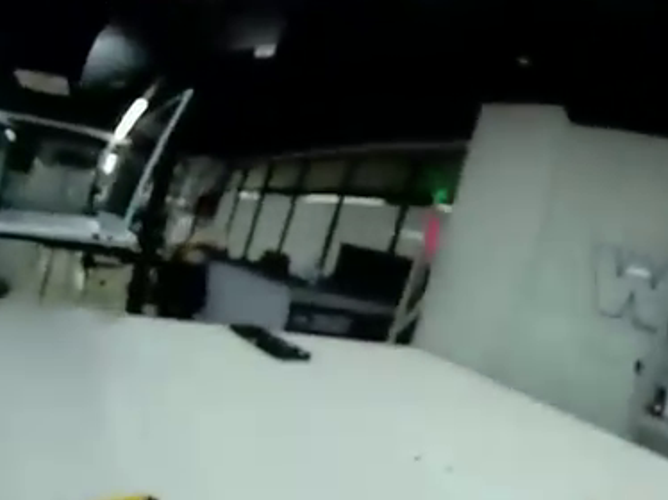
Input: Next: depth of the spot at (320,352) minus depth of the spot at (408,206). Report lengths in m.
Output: -3.30 meters.
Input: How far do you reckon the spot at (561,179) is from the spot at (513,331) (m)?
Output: 1.19 meters.
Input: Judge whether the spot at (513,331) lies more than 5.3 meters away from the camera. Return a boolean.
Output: False
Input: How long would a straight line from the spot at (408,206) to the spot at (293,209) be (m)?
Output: 1.85 meters.
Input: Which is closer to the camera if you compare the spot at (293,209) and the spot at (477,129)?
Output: The spot at (477,129).
